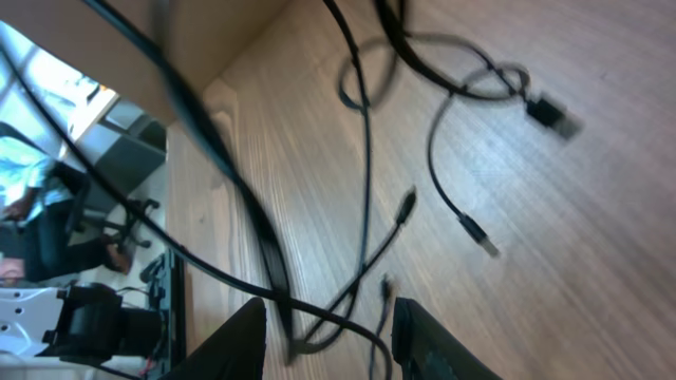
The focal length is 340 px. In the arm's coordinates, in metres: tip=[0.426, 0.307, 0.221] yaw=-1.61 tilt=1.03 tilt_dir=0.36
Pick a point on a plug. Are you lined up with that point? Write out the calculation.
Plug: pixel (545, 110)
Going straight down, the gripper lands at: (497, 350)
Offset right in the picture: about 0.083 m
Offset up in the picture: about 0.201 m
Picture right, in the arm's axes = (cos(yaw), sin(yaw)) = (cos(-1.61), sin(-1.61)) = (-0.039, -0.999)
Picture up, in the arm's axes = (-sin(yaw), cos(yaw)) = (0.999, -0.039)
Move = offset right * picture right + offset up * picture up = 0.083 * (-0.039, -0.999) + 0.201 * (0.999, -0.039) = (0.198, -0.091) m
Target = tip + move = (0.426, 0.307) + (0.198, -0.091) = (0.624, 0.216) m
Distance to move = sqrt(0.198^2 + (-0.091)^2) = 0.218 m
Lined up (within 0.02 m)? 0.218 >= 0.02, so no
